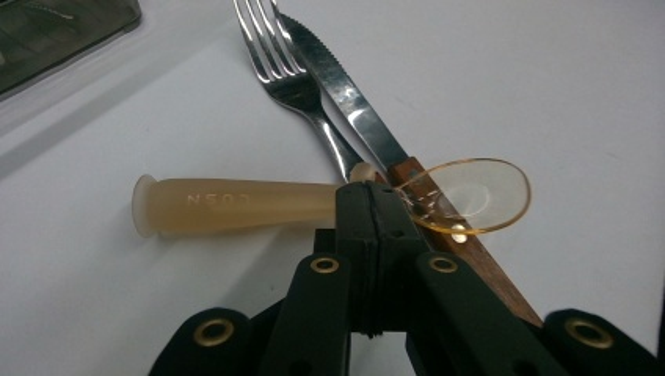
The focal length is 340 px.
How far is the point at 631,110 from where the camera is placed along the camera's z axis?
0.186 meters

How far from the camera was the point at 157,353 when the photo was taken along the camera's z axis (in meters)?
0.102

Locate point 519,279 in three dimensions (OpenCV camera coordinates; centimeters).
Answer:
(7.1, 3.5, 12.8)

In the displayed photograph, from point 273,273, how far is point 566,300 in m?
0.110

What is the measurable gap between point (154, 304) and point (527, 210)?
147 mm

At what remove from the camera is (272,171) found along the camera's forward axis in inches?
5.41

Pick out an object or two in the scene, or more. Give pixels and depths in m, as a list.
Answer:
- steel fork (294, 77): 0.158 m
- wood-handled knife (356, 118): 0.150 m
- translucent amber spoon (228, 206): 0.112 m

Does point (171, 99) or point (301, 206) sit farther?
point (171, 99)

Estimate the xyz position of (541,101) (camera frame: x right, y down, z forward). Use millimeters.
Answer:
(111, -46, 180)

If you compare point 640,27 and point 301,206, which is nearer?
point 301,206

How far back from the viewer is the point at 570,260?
136mm

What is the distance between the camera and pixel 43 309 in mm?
103

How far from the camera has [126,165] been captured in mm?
130

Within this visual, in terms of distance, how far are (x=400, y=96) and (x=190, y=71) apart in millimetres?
100

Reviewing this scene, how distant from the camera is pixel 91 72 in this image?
0.489ft

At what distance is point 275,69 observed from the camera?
15.9 cm

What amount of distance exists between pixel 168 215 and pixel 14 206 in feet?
0.191

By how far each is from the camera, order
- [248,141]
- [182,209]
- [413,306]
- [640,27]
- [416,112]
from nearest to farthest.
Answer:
[413,306] < [182,209] < [248,141] < [416,112] < [640,27]
